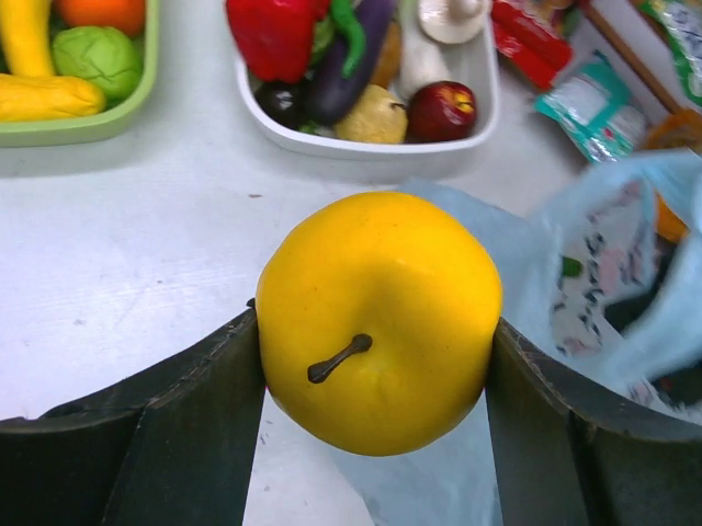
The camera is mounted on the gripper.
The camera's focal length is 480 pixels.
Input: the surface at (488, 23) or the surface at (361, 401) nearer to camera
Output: the surface at (361, 401)
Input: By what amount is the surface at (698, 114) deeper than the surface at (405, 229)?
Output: roughly 46.6 centimeters
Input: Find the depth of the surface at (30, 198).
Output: roughly 44.4 centimeters
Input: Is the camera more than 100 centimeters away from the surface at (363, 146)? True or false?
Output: false
